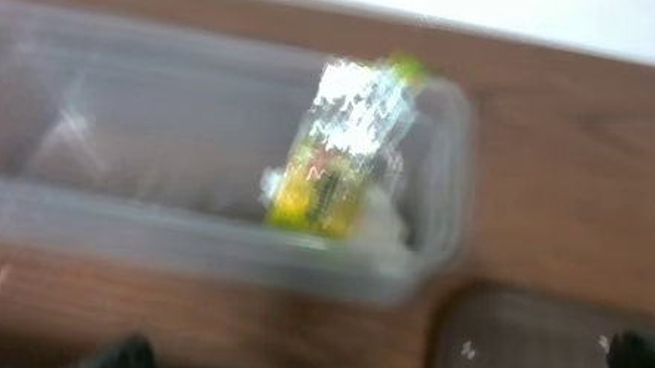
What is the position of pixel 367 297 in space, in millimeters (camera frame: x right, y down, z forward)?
(28, 78, 330)

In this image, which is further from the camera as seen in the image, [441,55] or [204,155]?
[441,55]

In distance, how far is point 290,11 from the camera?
50.7 cm

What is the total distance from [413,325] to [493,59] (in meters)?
0.297

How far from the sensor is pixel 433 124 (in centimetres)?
32.0

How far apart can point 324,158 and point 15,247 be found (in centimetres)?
21.9

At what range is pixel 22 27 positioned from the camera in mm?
355

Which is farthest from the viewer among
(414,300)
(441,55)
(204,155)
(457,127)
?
(441,55)

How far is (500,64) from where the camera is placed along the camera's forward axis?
1.563 feet

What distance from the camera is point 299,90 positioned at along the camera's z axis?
0.348 metres

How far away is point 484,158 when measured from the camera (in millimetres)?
408

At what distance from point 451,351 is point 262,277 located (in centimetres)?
13.4

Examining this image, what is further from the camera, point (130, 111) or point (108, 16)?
point (108, 16)

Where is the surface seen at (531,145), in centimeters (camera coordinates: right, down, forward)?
(18.6, -3.5, 41.9)

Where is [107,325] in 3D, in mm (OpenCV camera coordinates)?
(-139, 90, 322)

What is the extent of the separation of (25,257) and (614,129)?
19.51 inches

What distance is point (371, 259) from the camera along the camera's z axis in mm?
266

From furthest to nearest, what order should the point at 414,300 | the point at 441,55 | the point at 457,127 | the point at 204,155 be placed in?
the point at 441,55 > the point at 204,155 > the point at 414,300 > the point at 457,127

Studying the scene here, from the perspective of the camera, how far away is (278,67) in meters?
0.335

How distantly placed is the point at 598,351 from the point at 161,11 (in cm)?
49.0

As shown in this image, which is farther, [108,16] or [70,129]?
[108,16]

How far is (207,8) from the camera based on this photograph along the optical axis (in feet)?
1.651

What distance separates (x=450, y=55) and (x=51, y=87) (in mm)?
353
